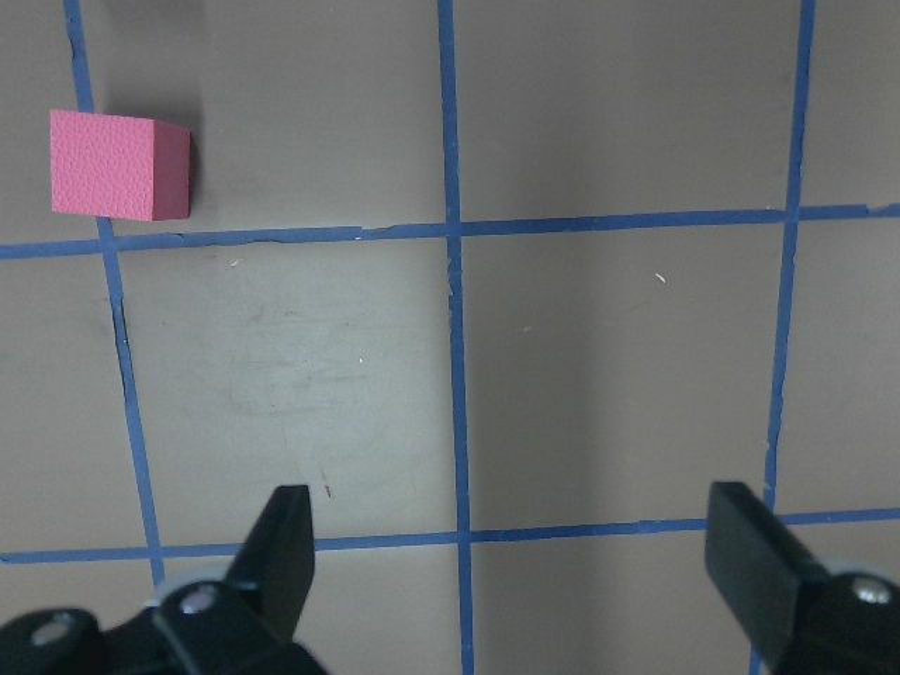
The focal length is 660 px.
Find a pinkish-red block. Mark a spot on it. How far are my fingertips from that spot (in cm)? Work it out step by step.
Where the fingertips would meet: pixel (509, 494), depth ≈ 15.9 cm
Pinkish-red block: pixel (117, 168), depth ≈ 38.6 cm
Ahead = object depth - fingertip depth = 38.6 - 15.9 = 22.7 cm
Right of the fingertips ≈ -21.4 cm
Down from the fingertips ≈ -13.7 cm
Total distance = √(ahead² + right² + down²) = √(22.7² + (-21.4)² + (-13.7)²) = 34.1 cm
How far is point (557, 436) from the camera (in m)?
0.498
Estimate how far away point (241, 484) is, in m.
0.499
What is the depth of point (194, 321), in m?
0.469
